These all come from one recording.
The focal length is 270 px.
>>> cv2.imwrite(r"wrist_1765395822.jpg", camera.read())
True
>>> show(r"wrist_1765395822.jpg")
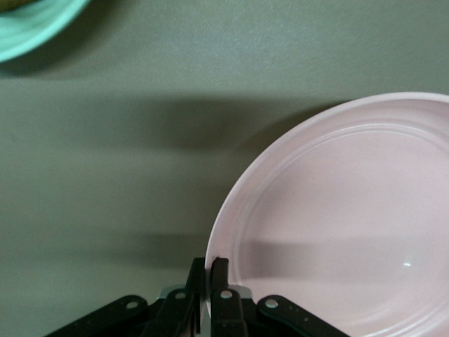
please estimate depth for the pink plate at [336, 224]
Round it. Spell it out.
Seventeen centimetres
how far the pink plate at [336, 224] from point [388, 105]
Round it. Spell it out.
Seven centimetres
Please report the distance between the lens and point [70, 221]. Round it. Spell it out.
Eighteen centimetres
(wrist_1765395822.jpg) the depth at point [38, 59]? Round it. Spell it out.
Fifteen centimetres
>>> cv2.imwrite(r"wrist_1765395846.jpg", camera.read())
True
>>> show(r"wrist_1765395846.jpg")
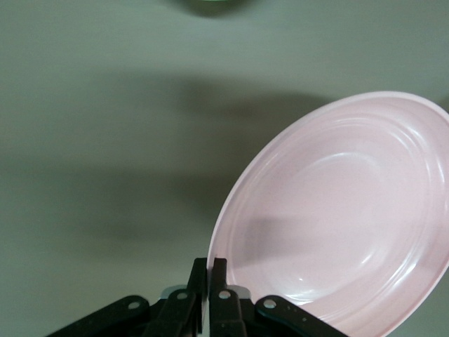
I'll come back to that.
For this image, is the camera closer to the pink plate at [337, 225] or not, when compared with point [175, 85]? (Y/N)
Y
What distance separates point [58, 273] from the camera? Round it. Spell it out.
Thirty-eight centimetres
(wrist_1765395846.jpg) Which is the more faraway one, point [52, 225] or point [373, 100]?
Point [52, 225]
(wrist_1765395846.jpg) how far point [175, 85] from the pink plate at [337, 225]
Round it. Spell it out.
Twenty centimetres
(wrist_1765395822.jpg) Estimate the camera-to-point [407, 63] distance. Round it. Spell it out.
Fifteen centimetres
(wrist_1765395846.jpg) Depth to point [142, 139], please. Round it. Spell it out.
Thirty centimetres
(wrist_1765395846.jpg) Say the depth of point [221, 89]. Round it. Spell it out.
Twenty-eight centimetres
